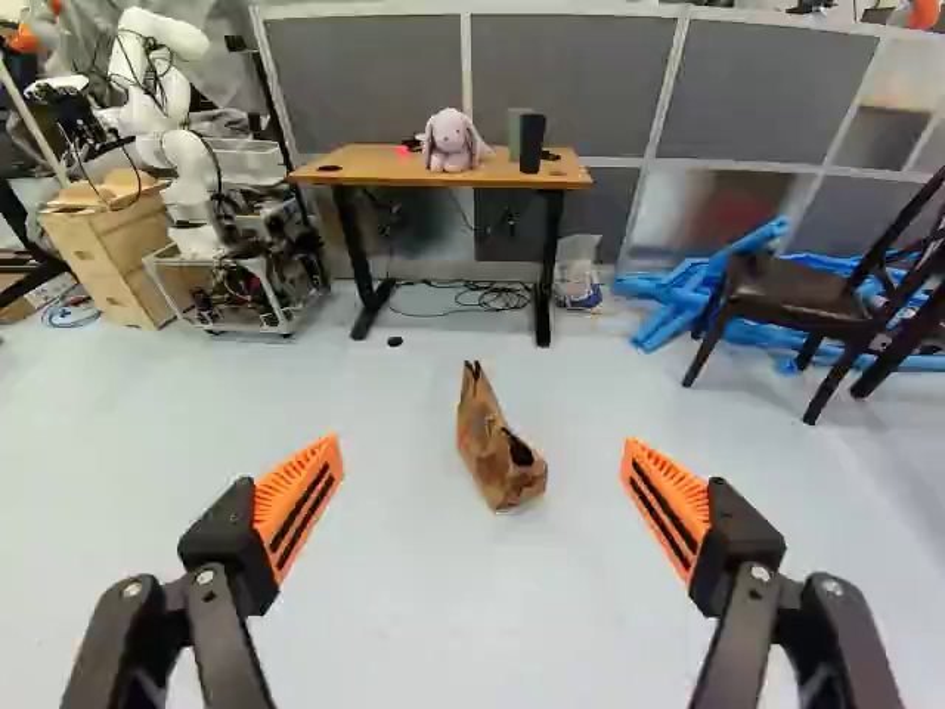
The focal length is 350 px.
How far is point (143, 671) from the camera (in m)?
0.089
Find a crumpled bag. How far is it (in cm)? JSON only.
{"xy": [496, 446], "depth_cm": 94.0}
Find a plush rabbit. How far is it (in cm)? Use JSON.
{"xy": [451, 142], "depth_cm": 116.5}
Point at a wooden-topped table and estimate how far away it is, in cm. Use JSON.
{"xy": [347, 166], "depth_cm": 128.6}
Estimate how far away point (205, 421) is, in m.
1.277
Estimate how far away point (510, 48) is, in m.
1.411
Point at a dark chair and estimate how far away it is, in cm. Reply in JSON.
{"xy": [789, 296], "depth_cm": 114.0}
